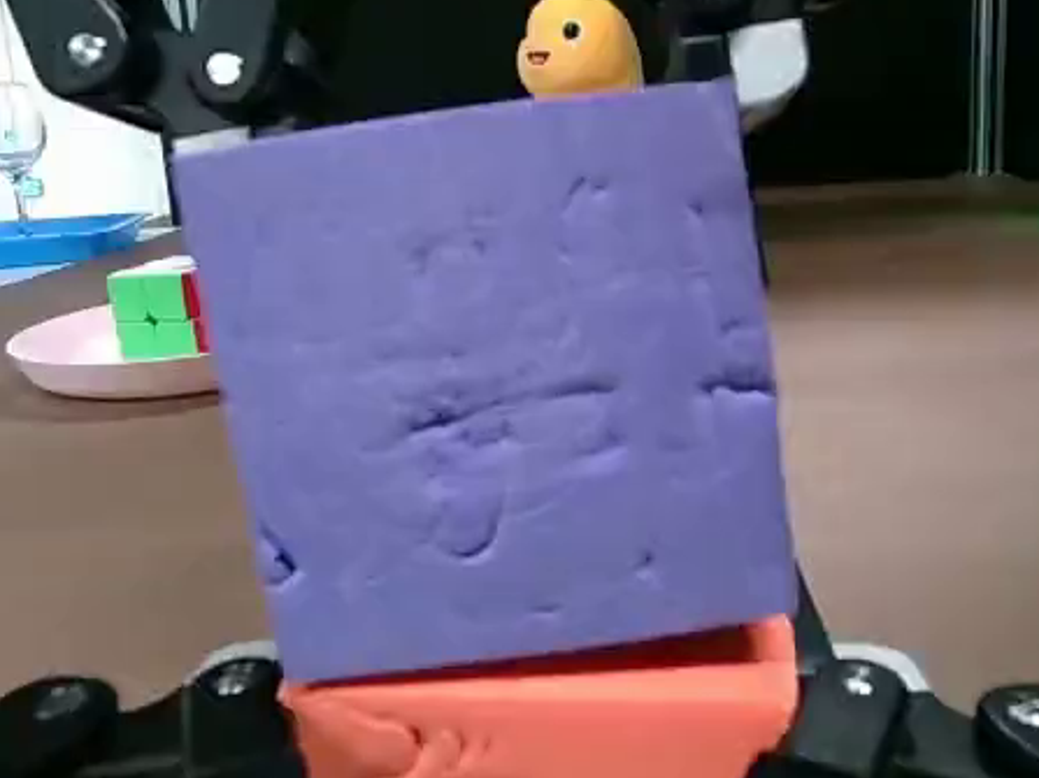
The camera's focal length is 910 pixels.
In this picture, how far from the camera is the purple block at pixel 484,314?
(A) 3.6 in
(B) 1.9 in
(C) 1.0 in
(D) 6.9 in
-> A
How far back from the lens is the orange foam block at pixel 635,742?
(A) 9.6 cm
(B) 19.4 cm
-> A
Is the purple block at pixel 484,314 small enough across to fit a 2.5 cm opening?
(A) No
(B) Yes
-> A
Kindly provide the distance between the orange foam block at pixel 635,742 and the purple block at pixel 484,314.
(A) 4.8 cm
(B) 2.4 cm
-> A
